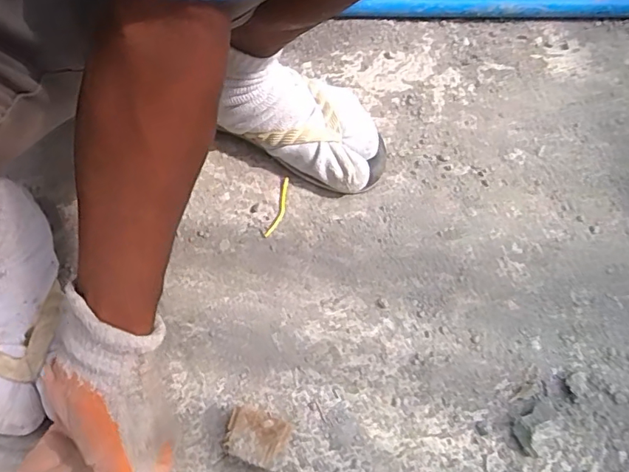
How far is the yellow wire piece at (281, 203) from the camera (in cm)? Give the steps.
Endpoints: (288, 177), (265, 238)
Real size ≈ 6.5 cm
Size in the image = √((288 − 265)² + (238 − 177)²) = 65 px
Focal length ≈ 500 px
Distance = focal length × real size / size in the image = 500 × 6.5 / 65 = 50.0 cm
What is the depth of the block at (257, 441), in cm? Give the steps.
Endpoints: (227, 426), (286, 448)
Real size ≈ 4.9 cm
Size in the image = √((286 − 227)² + (448 − 426)²) = 63 px
Distance = focal length × real size / size in the image = 500 × 4.9 / 63 = 38.9 cm
